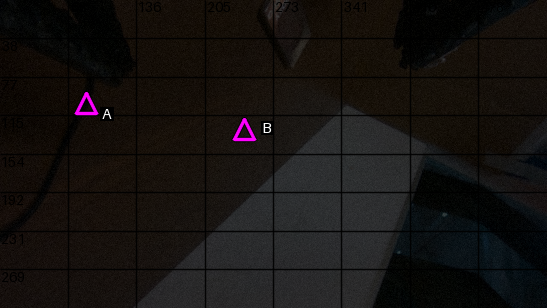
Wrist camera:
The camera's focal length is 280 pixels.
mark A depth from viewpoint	22 cm
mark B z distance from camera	49 cm
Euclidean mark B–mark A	28 cm
